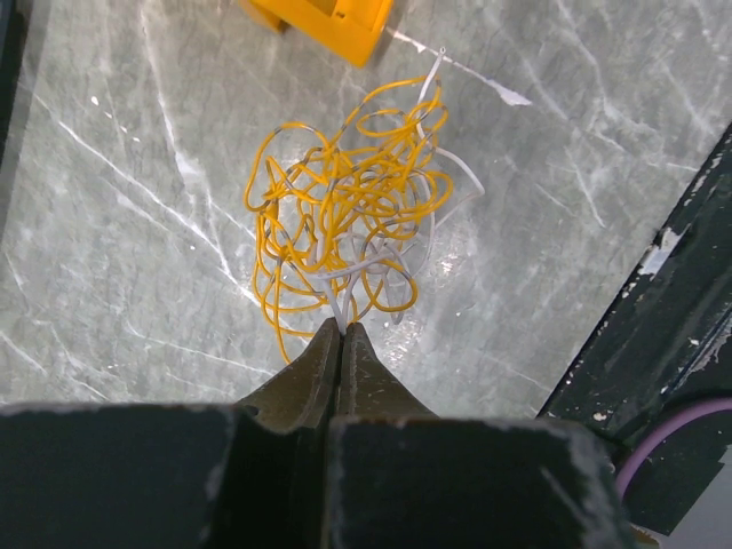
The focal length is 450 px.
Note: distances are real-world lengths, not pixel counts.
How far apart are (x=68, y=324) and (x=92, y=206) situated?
3.14 inches

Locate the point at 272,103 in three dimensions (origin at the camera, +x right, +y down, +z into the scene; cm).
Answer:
(-5.0, -9.5, 24.5)

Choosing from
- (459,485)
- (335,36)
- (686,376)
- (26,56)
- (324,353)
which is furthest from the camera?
(686,376)

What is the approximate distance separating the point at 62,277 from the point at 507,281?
273 mm

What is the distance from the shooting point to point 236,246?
0.27m

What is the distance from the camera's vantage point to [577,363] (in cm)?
28.2

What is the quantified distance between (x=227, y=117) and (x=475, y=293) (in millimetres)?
176

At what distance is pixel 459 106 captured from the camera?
243 millimetres

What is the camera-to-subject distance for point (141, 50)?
0.784ft

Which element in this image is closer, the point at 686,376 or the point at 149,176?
the point at 149,176

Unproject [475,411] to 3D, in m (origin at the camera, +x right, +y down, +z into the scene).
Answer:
(0.073, 0.088, 0.294)

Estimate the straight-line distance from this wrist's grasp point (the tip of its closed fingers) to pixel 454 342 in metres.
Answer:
0.15

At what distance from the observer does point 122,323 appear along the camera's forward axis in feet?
0.93

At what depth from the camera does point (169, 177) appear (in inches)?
10.11

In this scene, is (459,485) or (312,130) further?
(312,130)

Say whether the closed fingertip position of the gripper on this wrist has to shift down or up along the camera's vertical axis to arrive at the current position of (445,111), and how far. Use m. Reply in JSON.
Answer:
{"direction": "up", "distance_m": 0.107}

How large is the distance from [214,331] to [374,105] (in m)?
0.17

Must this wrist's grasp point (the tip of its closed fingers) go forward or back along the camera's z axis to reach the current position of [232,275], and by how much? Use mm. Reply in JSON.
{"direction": "forward", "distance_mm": 123}

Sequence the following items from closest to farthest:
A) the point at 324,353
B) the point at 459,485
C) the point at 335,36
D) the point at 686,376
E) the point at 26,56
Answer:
the point at 459,485, the point at 324,353, the point at 335,36, the point at 26,56, the point at 686,376

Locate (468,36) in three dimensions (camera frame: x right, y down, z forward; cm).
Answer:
(5.5, -12.7, 23.4)

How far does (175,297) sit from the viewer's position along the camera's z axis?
27.7 cm

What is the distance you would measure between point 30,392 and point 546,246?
346 millimetres

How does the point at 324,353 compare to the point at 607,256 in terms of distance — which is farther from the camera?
the point at 607,256

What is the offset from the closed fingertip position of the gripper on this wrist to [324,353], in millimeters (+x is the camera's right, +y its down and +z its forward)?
(-4, 1, -40)

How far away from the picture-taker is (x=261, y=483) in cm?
4.6

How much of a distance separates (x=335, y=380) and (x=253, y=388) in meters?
0.21

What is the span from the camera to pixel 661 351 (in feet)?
0.91
